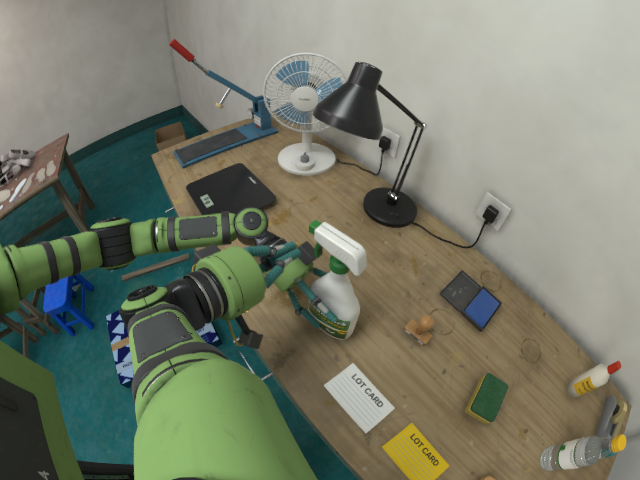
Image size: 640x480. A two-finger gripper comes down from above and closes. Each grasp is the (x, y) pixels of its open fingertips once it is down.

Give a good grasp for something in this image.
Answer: [[602, 361], [613, 383]]

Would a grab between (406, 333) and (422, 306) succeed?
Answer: No

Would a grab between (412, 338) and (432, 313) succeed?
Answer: Yes

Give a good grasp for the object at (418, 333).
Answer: [[412, 314], [436, 335]]

